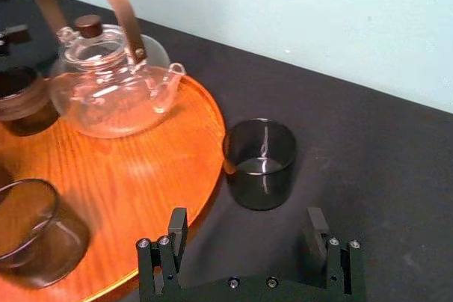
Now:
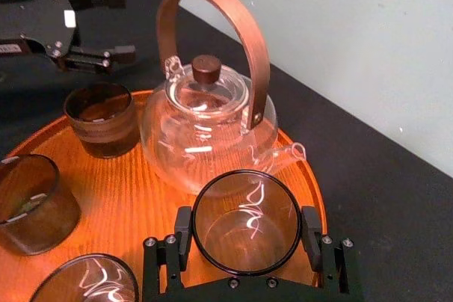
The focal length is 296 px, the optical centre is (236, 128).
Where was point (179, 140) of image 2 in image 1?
[86, 89]
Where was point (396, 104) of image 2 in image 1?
[274, 30]
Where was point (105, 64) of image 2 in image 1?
[0, 43]
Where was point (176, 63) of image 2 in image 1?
[67, 32]
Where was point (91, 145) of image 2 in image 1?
[12, 124]
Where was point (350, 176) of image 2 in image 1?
[248, 94]
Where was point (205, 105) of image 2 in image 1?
[98, 55]
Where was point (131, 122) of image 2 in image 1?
[44, 95]
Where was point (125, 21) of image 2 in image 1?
[30, 25]
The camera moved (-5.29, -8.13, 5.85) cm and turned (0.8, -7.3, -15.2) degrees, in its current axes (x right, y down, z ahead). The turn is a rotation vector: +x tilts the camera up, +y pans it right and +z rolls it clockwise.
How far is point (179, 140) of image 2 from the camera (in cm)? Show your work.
Match in image 1: (86, 89)
Lens distortion: small
Corrected for the turn = (86, 89) rotated by (-0.8, 7.3, 15.2) degrees = (144, 64)
Disparity in y = 64 − 140 = -76 px
Pixels from centre = 64 − 128 = -64 px
Depth = (focal length × move down − pixels from centre × move ahead) ÷ disparity = (296 × (-8.13) − (-64) × 5.85) ÷ (-76) = (-2406.48 − (-374.4)) ÷ (-76) = -2032.08 ÷ (-76) = 26.7 cm
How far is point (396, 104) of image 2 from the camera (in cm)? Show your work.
Match in image 1: (274, 30)
Lens distortion: small
Corrected for the turn = (274, 30) rotated by (-0.8, 7.3, 15.2) degrees = (337, 50)
Disparity in x = 337 − 396 = -59 px
Pixels from centre = 337 − 236 = 101 px
Depth = (focal length × move right − pixels from centre × move ahead) ÷ disparity = (296 × (-5.29) − 101 × 5.85) ÷ (-59) = (-1565.84 − 590.85) ÷ (-59) = -2156.69 ÷ (-59) = 36.6 cm
